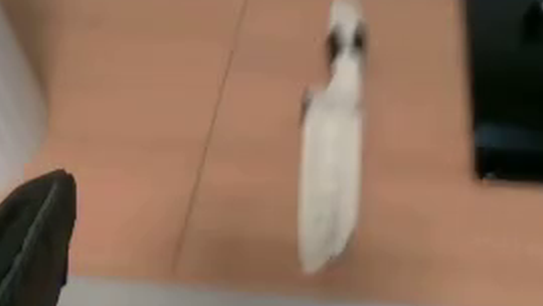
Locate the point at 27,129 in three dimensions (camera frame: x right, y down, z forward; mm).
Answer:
(-175, -16, 474)

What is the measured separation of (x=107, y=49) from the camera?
562 millimetres

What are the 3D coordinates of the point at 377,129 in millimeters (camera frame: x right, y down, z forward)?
(78, -17, 493)

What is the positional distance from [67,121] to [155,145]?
75 millimetres

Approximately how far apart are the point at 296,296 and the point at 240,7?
0.945ft

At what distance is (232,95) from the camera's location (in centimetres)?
52.2

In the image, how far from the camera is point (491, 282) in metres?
0.409

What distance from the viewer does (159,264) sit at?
42.3cm

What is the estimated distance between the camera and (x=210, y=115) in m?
0.508

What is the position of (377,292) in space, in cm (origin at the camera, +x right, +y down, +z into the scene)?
(6.7, 8.9, 41.1)

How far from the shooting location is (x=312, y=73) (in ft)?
1.757

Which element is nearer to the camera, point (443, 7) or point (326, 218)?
point (326, 218)

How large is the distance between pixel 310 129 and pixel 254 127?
4.4 cm

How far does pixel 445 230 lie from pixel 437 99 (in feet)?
0.400

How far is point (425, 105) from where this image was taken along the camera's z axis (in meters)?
0.508

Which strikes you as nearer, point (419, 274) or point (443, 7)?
point (419, 274)

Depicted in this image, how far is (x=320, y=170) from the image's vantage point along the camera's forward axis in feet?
1.498

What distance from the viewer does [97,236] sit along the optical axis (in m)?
0.437

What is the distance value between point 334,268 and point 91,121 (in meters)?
0.220

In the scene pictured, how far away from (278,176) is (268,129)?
4.5cm
